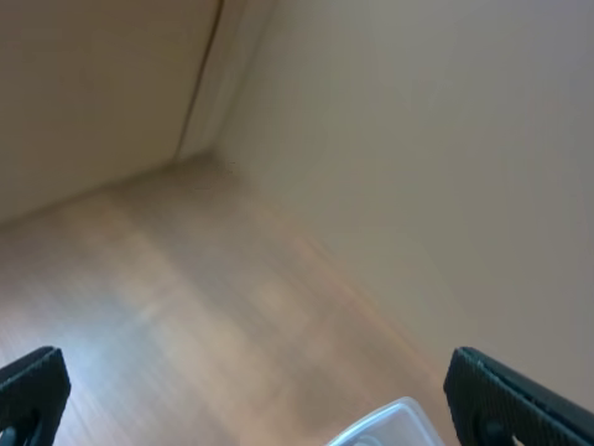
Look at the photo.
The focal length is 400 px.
**Question:** How far do you reckon the spot at (51, 56) is from the spot at (142, 322) in centimeters? Answer in JSON.
**Answer:** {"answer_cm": 37.9}

**Question:** Say how far the spot at (30, 160) is from the spot at (25, 364). (Unit: centimeters) Answer in JSON.
**Answer:** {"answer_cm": 58.1}

**Question:** Camera-to-spot at (51, 56) range in centimeters? Answer in JSON.
**Answer:** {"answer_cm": 46.2}

**Question:** So how far away from us is the spot at (538, 20) in this picture in centimeters? Answer in JSON.
**Answer:** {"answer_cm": 48.6}

